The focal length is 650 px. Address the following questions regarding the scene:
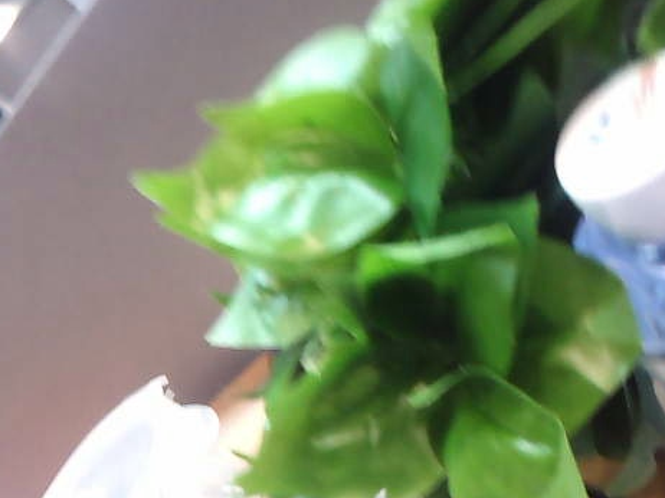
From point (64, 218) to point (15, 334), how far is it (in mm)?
120

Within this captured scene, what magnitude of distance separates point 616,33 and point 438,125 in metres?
0.040

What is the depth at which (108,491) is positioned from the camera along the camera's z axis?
1.419ft

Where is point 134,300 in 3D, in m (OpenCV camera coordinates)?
(-0.160, 0.042, 0.538)

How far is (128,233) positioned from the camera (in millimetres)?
510

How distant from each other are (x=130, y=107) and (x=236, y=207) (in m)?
0.314

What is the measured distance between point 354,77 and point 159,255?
0.374m

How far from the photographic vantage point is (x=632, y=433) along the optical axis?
14.0 cm

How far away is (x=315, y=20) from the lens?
0.443 m

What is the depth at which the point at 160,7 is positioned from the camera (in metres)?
0.432

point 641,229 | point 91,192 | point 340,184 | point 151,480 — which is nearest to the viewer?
point 641,229

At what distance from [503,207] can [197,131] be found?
376 millimetres

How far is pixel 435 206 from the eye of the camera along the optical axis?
147mm

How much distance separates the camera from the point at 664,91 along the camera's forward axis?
11.4 centimetres

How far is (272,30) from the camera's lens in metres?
0.444

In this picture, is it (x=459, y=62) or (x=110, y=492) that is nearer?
(x=459, y=62)

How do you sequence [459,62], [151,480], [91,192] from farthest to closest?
[91,192] → [151,480] → [459,62]

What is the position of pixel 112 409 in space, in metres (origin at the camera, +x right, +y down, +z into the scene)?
(-0.195, 0.143, 0.593)

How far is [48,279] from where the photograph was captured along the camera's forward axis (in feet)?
1.718

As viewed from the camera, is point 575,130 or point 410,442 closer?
point 575,130

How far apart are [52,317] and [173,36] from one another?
9.85 inches

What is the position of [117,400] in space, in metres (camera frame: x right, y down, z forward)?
(-0.190, 0.135, 0.588)
